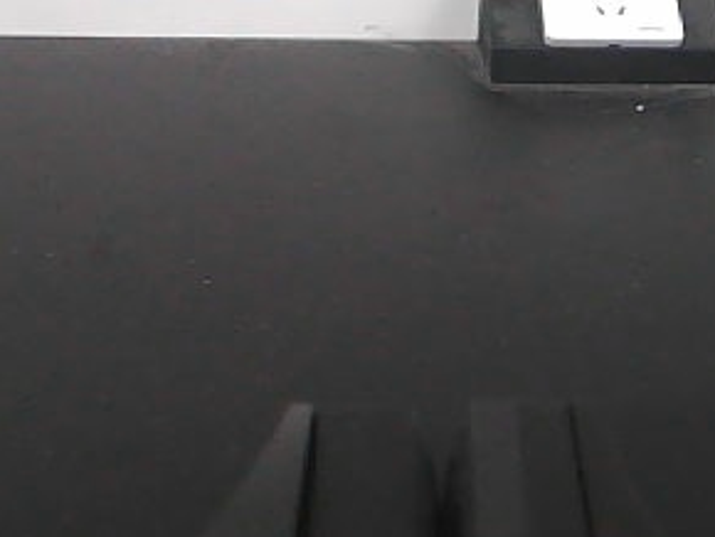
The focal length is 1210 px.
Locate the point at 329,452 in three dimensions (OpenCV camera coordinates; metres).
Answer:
(-0.003, 0.016, 0.111)

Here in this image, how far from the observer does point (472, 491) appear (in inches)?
4.00

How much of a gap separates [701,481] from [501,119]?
0.319 metres

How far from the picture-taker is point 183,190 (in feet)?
1.935

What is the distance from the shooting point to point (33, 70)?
73.3cm

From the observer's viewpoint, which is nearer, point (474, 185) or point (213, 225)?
point (213, 225)

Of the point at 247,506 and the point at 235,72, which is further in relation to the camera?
the point at 235,72

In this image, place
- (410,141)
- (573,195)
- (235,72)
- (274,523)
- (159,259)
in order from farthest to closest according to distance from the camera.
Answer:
(235,72) → (410,141) → (573,195) → (159,259) → (274,523)

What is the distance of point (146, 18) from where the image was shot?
78.7 centimetres

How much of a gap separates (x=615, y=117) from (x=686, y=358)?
24.9 centimetres

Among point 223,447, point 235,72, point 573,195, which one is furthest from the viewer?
point 235,72

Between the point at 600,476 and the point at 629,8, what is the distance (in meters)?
0.657

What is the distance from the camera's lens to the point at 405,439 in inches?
4.48

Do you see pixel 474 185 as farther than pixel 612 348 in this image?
Yes

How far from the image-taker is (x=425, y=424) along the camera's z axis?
42.3 centimetres

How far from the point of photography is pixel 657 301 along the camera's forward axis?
0.495 metres

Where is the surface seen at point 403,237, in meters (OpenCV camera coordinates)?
(0.020, -0.014, 0.545)

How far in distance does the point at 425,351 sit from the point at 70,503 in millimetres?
142

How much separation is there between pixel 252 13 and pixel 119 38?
8.7 cm

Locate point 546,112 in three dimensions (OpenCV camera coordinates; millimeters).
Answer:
(107, -89, 681)

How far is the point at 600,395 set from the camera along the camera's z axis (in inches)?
17.16

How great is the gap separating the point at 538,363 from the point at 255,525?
1.197 feet

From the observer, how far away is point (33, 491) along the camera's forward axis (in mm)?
395
